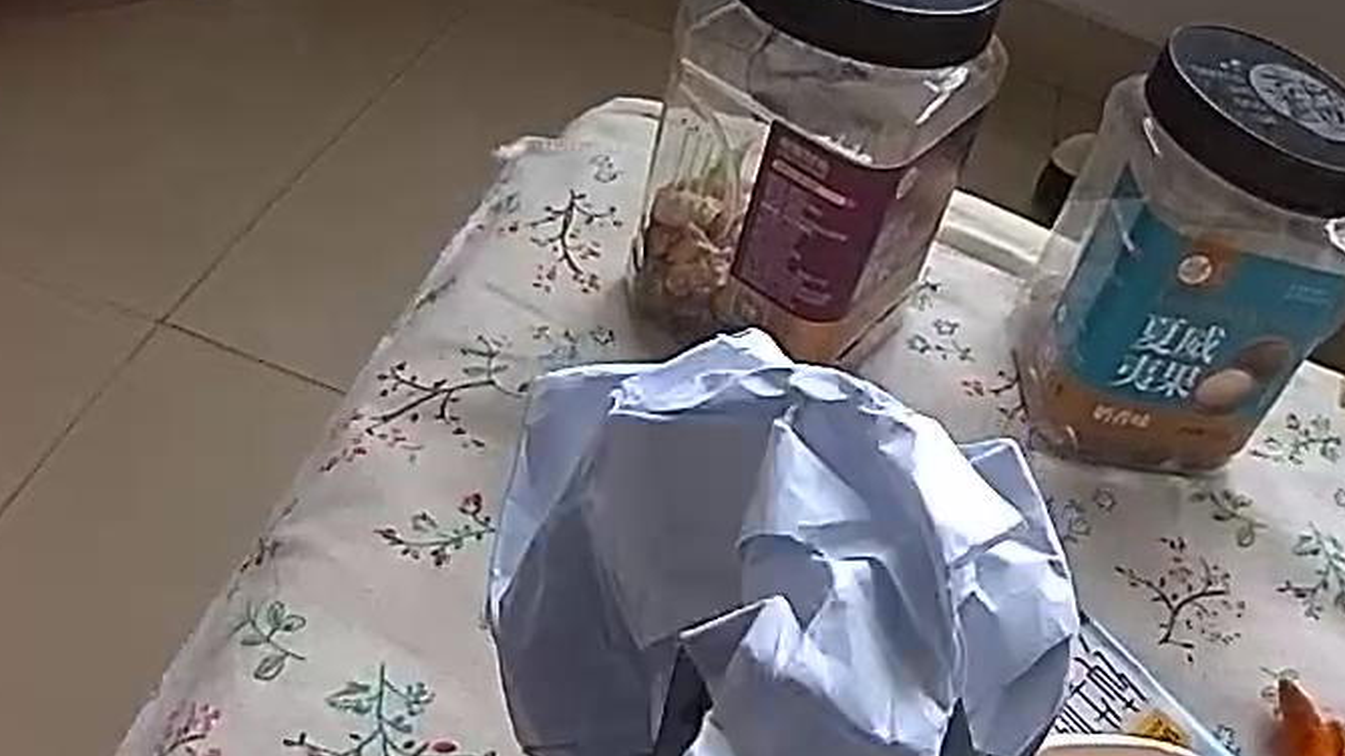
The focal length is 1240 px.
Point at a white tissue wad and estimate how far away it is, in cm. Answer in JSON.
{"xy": [855, 580], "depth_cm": 10.7}
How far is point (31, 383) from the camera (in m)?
0.681
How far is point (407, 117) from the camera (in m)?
0.987
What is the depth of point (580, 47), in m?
1.134
